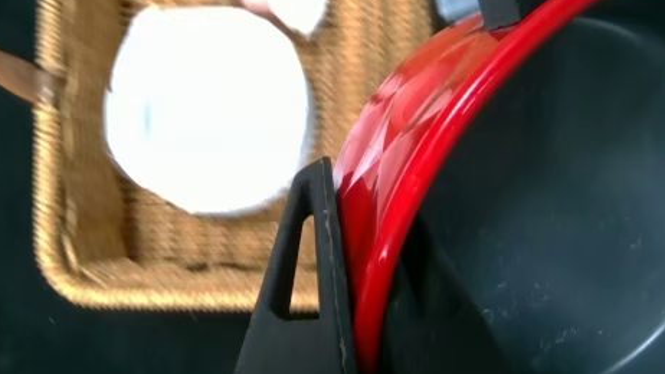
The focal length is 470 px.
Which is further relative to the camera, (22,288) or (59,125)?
(22,288)

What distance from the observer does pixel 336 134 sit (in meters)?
0.259

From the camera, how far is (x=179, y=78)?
222 mm

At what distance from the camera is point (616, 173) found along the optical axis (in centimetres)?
14.7

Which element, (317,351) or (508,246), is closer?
(317,351)

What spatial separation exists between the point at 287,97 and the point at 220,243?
0.296 feet

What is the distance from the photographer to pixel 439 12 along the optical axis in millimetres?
237

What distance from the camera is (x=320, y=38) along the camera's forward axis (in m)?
0.263

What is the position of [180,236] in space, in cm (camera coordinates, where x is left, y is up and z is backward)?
(8.4, -2.8, -25.3)

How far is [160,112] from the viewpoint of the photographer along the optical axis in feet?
0.732

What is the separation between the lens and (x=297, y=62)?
0.734ft

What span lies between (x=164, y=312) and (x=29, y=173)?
116 mm

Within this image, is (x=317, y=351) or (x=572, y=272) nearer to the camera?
(x=317, y=351)

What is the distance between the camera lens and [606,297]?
0.153 m

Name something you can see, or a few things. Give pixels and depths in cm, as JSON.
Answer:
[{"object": "pot", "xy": [573, 180], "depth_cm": 14.7}]

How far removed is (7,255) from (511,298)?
26.9 centimetres

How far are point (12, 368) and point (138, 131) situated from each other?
0.163m

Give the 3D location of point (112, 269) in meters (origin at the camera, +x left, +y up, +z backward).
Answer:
(0.106, -0.040, -0.217)
